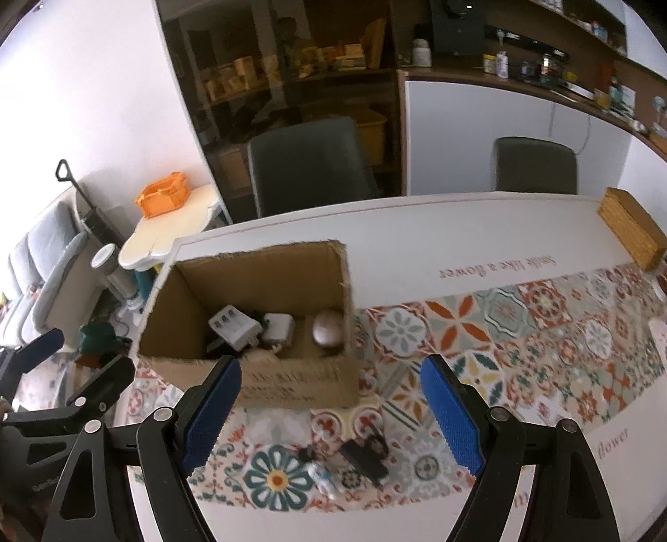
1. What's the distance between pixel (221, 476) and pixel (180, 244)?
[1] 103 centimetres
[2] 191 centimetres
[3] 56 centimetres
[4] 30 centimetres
[3]
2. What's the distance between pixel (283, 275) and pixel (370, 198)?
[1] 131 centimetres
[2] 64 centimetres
[2]
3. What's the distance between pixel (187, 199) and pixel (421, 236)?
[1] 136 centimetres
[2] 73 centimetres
[1]
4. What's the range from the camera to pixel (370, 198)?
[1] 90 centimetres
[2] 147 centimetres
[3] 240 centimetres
[1]
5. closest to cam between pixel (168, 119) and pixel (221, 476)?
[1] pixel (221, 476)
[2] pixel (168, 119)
[1]
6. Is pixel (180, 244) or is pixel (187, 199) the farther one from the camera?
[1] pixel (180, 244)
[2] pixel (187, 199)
[2]
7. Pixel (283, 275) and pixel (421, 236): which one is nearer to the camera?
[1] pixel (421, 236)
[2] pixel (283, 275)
[2]
